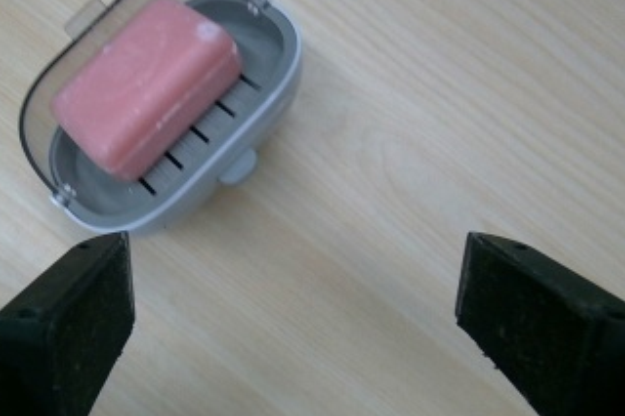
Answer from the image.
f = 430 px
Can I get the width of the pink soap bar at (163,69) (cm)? Somewhere near 4.9 cm.
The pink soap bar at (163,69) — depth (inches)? Looks like 6.7 in.
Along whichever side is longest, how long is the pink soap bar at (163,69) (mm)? Roughly 73 mm.
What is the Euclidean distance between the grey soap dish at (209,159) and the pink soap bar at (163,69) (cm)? They're about 4.0 cm apart.
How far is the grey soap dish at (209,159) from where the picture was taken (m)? Depth: 0.182 m.
